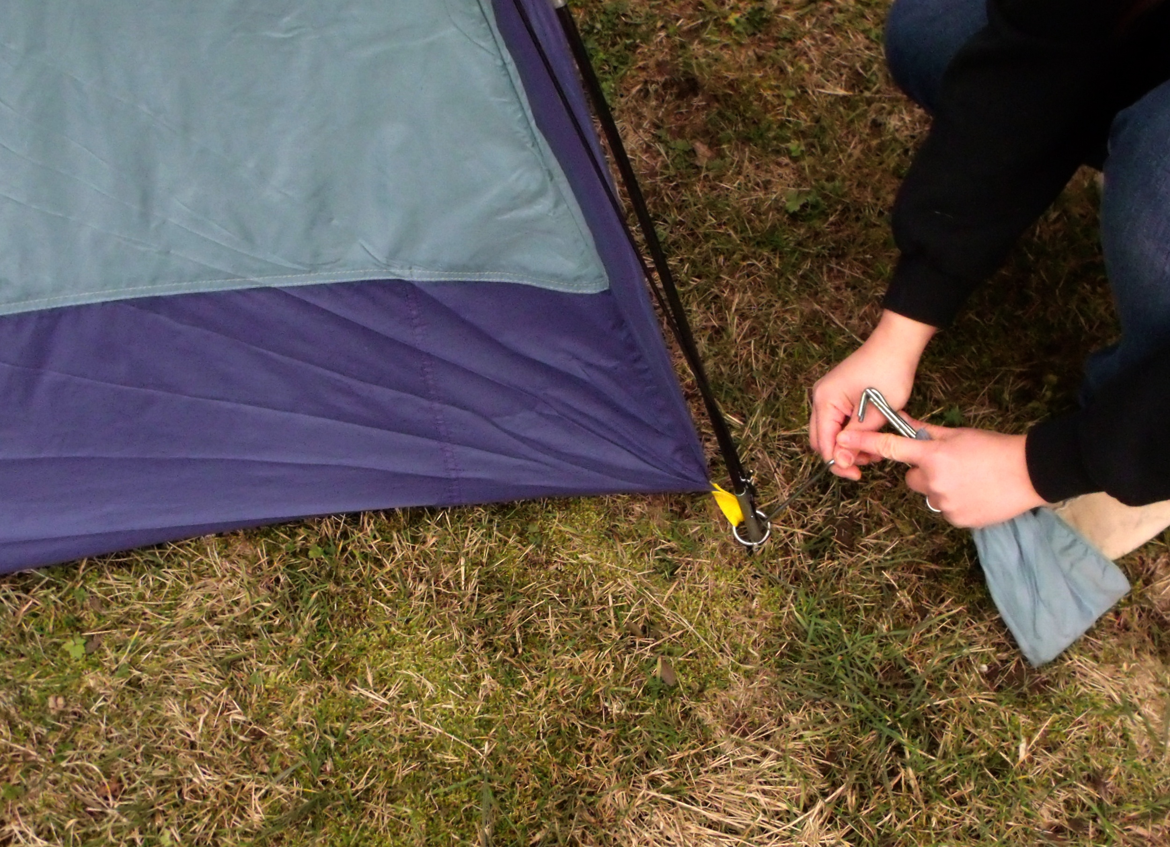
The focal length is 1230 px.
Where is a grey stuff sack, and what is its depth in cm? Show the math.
Location: (1046, 582)
Edges: (1000, 523), (1084, 633)
Apparent size = sqrt((1084 - 1000)^2 + (633 - 523)^2) = 138 px
True size ≈ 11.5 cm
Depth = focal length * true size / apparent size = 1230 * 11.5 / 138 = 102.5 cm
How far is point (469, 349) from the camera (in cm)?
99.1
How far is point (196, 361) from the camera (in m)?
0.978
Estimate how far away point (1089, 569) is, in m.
1.028
